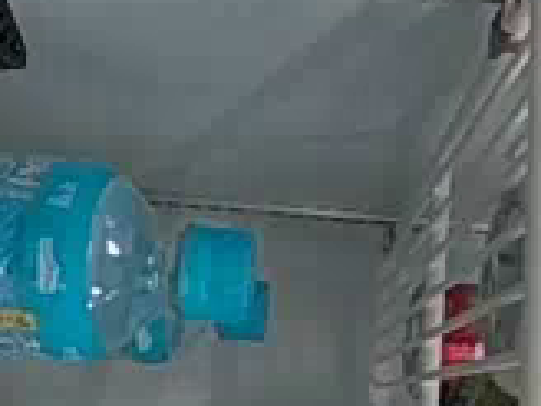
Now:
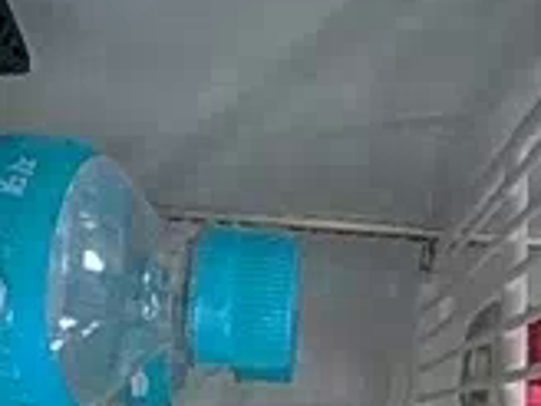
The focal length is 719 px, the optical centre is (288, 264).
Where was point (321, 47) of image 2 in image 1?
[285, 83]
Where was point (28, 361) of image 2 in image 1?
[72, 315]
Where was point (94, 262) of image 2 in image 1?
[113, 249]
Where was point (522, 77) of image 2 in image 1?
[440, 105]
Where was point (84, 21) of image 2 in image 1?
[104, 62]
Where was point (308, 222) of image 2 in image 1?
[287, 209]
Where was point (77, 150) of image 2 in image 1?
[102, 174]
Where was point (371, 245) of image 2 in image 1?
[342, 229]
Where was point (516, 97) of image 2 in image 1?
[439, 118]
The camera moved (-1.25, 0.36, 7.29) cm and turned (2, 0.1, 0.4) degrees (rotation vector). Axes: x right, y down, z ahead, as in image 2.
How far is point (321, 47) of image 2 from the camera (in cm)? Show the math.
In image 1: (285, 83)
Lens distortion: small
Corrected for the turn = (285, 83) rotated by (-2, -0.1, -0.4) degrees = (283, 109)
Parallax in y = 109 - 47 = 62 px
Pixels from centre = 109 - 264 = -155 px
Depth = (focal length · move down - pixels from centre · move ahead) / parallax = (719 · 0.36 - (-155) · 7.29) / 62 = (258.84 - (-1129.95)) / 62 = 1388.79 / 62 = 22.4 cm
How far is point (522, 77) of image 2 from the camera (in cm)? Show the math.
In image 1: (440, 105)
Lens distortion: small
Corrected for the turn = (440, 105) rotated by (-2, -0.1, -0.4) degrees = (437, 130)
Parallax in x = 437 - 522 = -85 px
Pixels from centre = 437 - 288 = 149 px
Depth = (focal length · move right - pixels from centre · move ahead) / parallax = (719 · (-1.25) - 149 · 7.29) / (-85) = (-898.75 - 1086.21) / (-85) = -1984.96 / (-85) = 23.4 cm
